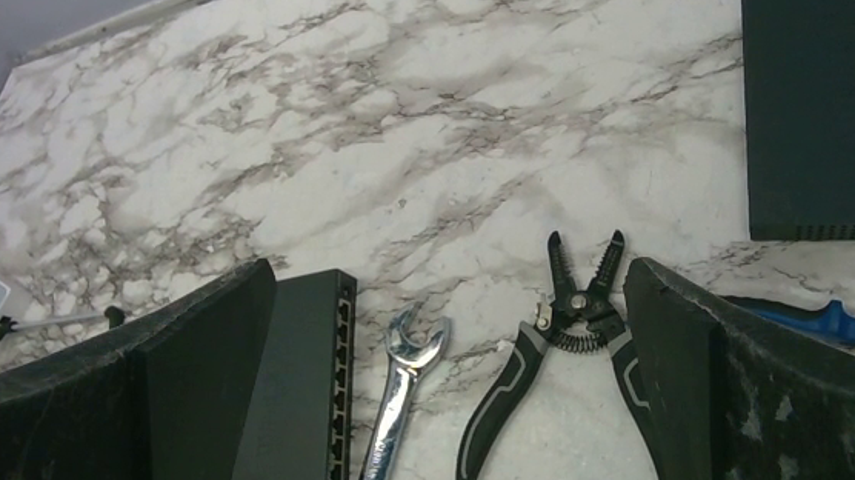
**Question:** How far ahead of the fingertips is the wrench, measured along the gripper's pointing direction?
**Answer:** The wrench lies ahead of the gripper tips, along the gripper axis, by 3 inches.

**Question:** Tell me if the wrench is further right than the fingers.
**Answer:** No.

